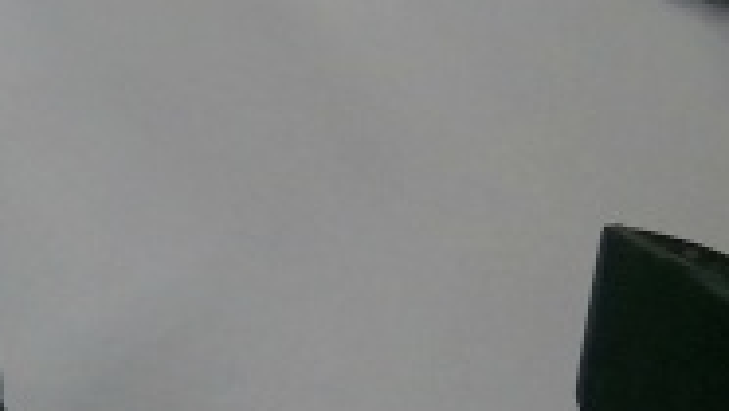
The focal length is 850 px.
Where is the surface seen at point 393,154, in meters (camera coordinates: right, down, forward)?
(0.007, -0.015, 0.256)

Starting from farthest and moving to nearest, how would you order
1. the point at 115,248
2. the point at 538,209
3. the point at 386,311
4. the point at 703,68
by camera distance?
the point at 703,68, the point at 538,209, the point at 386,311, the point at 115,248

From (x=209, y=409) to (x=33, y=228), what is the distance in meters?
0.058

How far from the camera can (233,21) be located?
26.6cm

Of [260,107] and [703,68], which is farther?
[703,68]

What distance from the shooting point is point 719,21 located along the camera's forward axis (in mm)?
401

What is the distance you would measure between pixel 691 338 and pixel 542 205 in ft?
0.586

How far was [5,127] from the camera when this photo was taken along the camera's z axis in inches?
7.91

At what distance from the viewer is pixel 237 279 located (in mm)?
202

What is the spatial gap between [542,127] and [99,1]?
5.83 inches

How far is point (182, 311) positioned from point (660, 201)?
0.174m

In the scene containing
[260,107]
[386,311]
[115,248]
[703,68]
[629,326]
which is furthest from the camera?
[703,68]

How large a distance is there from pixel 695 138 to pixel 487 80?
0.083 m

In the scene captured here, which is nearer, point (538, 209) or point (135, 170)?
point (135, 170)

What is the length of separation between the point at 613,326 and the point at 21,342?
4.66 inches

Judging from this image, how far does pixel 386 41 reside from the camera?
0.292 meters

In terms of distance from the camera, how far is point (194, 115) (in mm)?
231

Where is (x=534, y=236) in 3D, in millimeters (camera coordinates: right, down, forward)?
(47, 9, 259)

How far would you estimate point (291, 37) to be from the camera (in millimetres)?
273

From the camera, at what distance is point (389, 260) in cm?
22.8

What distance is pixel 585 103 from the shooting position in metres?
0.317

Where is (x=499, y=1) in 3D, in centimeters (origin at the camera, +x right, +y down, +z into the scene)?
(4.8, -7.6, 34.0)
